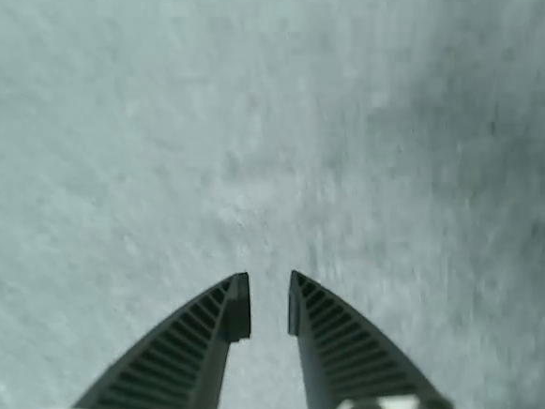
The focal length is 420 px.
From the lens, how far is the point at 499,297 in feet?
0.866

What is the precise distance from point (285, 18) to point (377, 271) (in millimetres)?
188

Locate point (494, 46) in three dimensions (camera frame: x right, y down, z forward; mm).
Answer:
(141, -100, 270)

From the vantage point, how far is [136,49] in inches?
13.07

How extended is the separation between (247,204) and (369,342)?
0.217m

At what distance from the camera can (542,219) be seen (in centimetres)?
26.1

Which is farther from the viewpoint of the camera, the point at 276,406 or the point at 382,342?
the point at 276,406

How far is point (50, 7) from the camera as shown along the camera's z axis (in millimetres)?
351

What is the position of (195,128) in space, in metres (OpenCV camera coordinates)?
(-0.058, -0.057, 0.319)

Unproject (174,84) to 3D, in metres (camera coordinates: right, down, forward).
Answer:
(-0.074, -0.091, 0.324)

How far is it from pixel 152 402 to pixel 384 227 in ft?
0.741

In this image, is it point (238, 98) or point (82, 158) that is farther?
point (82, 158)

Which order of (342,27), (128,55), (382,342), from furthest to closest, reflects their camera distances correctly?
1. (128,55)
2. (342,27)
3. (382,342)

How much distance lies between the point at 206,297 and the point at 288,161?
192 mm

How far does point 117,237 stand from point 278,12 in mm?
207

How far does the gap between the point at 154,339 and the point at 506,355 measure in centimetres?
24.5

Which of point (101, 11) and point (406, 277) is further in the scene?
point (101, 11)

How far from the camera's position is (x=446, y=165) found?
27.5 centimetres

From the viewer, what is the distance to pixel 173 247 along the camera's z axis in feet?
1.051

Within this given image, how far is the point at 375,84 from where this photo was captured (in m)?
0.288

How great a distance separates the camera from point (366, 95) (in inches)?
11.36

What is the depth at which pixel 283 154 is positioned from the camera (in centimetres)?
30.0

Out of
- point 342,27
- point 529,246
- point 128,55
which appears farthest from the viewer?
point 128,55
